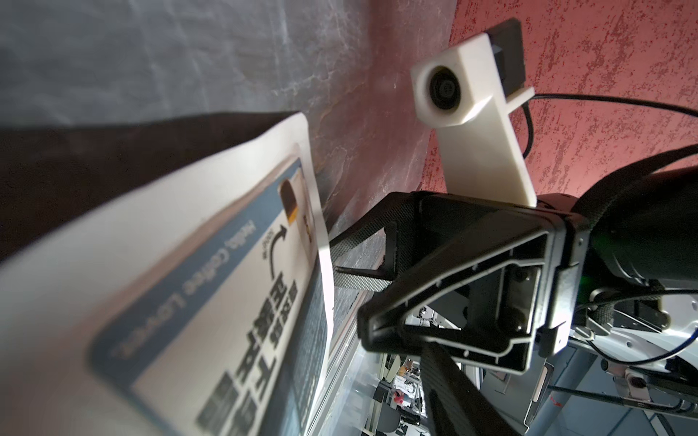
**Question:** So how far away from us is the point at [583, 161] in this picture, in centimeters?
**Answer:** 51.8 cm

**Question:** Length of the straight line joining the point at [583, 161] and the point at [610, 322], in centimeters?
**Answer:** 48.9 cm

**Question:** please estimate depth for the point at [354, 369]
Answer in centimeters.
**Answer:** 31.0 cm

**Question:** Checking: how far is the point at [469, 21] from the point at [409, 272], in centimeters?
**Answer:** 62.5 cm

